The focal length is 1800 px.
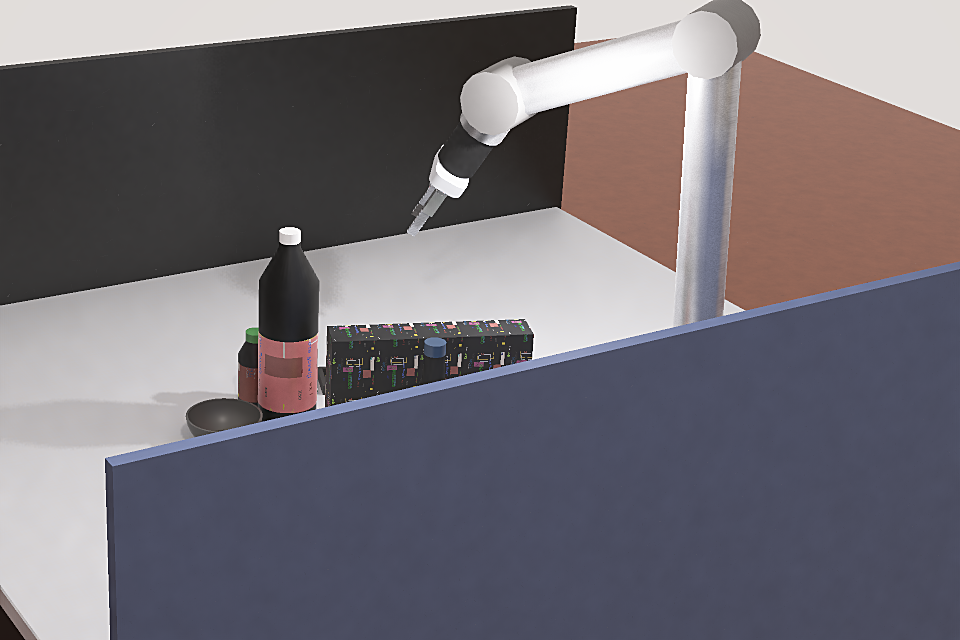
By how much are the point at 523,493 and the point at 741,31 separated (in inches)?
30.79

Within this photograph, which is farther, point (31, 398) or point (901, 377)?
point (31, 398)

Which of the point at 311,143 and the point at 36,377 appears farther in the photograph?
the point at 311,143

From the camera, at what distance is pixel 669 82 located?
7866mm

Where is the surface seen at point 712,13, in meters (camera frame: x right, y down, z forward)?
(0.322, -0.425, 2.502)

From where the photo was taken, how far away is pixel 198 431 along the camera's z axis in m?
2.596

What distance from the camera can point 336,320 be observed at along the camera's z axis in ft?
10.101

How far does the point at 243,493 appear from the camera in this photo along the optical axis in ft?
6.268

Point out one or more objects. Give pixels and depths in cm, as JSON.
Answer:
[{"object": "bottle", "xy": [288, 331], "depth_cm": 261.0}]

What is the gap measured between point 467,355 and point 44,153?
87.3 centimetres

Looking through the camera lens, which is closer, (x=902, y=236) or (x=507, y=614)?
(x=507, y=614)

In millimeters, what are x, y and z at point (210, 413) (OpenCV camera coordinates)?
(-400, 139, 2680)

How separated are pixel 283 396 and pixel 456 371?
0.261m

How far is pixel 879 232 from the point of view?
6.286 metres

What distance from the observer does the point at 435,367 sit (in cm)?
246.3

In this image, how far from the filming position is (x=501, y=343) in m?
2.605

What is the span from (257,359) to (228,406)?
0.279ft

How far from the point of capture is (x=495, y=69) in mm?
2699
